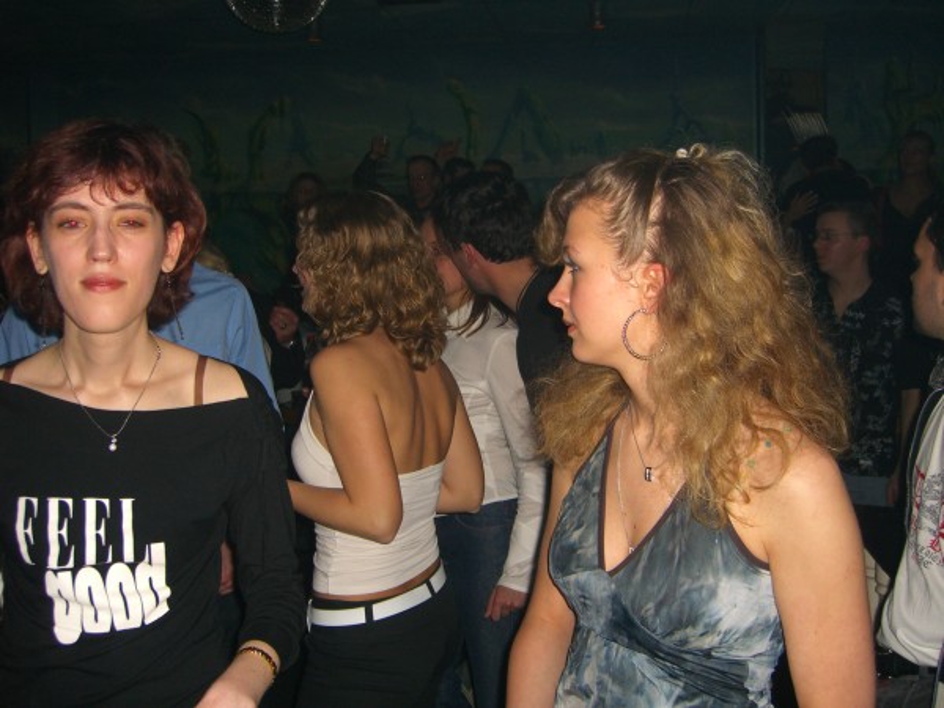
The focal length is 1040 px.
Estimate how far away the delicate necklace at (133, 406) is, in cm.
119.0
